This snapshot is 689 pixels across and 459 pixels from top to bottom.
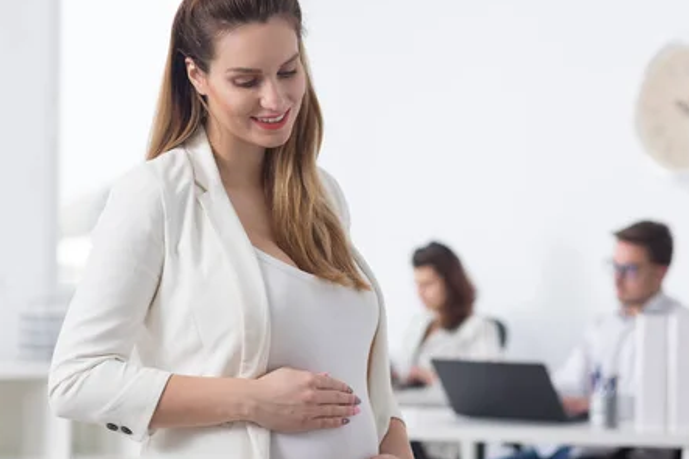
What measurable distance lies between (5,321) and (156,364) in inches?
303

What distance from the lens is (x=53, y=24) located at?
33.8 ft

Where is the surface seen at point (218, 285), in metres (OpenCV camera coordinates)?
(-0.13, 0.06, 2.35)

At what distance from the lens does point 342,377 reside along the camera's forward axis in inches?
97.4

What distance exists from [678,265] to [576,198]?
2.69 feet

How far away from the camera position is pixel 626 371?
297 inches

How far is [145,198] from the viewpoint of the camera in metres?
2.37

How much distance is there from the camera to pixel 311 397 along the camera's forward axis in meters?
2.34

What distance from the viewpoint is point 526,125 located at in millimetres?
9237

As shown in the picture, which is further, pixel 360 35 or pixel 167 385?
pixel 360 35

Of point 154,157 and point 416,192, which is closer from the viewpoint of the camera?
point 154,157

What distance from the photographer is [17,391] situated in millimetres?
9601

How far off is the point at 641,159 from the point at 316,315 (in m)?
6.05

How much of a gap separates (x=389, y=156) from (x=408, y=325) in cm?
86

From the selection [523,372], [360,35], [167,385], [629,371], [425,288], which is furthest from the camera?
[360,35]

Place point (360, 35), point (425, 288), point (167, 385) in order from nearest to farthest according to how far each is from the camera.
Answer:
point (167, 385), point (425, 288), point (360, 35)

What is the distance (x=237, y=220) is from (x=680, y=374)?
3790mm

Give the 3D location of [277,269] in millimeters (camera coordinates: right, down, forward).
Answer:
(-70, 42, 2429)

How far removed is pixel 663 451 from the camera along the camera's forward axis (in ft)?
21.5

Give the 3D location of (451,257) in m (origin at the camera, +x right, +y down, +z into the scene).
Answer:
(0.41, 0.11, 8.81)

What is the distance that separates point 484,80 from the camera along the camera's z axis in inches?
376

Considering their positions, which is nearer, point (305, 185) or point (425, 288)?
point (305, 185)

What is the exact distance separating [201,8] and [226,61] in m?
0.07
